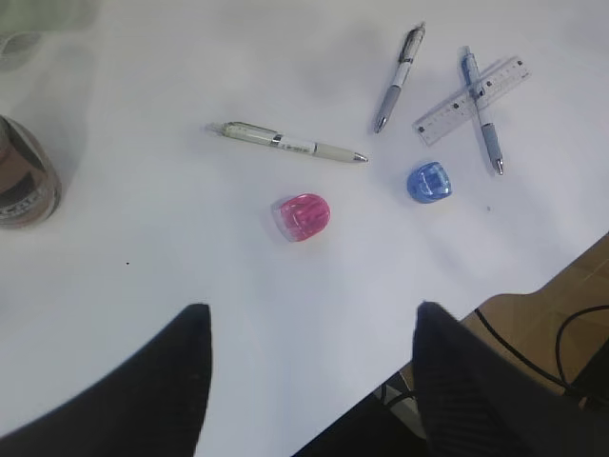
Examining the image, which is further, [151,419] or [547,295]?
[547,295]

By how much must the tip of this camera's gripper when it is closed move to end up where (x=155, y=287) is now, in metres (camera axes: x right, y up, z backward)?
(-0.118, -0.026, -0.244)

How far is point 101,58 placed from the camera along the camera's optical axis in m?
0.39

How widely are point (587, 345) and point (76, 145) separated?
153.0 cm

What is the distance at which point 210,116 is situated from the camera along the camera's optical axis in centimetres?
41.2

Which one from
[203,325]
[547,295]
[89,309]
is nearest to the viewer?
[203,325]

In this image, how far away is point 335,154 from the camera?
434 mm

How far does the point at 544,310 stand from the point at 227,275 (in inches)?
50.92

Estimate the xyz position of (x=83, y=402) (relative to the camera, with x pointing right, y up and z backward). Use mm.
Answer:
(-36, -30, -76)

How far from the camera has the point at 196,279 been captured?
0.38 m

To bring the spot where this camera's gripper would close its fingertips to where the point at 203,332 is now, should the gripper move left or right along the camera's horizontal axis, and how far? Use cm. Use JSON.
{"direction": "left", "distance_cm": 2.6}

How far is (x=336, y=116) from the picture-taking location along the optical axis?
1.485 ft

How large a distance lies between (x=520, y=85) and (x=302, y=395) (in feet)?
1.36

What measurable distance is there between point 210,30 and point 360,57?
15.0 centimetres

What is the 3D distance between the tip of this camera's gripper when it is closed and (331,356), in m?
0.29

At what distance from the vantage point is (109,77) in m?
0.39

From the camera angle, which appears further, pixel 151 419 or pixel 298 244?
pixel 298 244

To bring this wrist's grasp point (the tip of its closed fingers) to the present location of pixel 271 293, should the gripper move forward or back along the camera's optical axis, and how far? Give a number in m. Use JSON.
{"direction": "forward", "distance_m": 0.271}

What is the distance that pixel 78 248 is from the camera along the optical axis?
0.35 meters

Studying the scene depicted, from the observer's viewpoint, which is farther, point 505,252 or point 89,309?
point 505,252

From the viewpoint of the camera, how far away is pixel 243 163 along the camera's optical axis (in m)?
0.41

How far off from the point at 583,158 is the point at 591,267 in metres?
1.12

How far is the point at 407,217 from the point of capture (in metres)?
0.45

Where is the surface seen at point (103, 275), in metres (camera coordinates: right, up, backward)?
(-0.152, -0.048, -0.355)

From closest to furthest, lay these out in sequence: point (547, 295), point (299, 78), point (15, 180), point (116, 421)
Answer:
1. point (116, 421)
2. point (15, 180)
3. point (299, 78)
4. point (547, 295)

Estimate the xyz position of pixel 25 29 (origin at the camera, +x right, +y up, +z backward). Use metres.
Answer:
(-0.225, 0.148, -0.380)

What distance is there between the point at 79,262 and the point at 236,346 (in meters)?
0.14
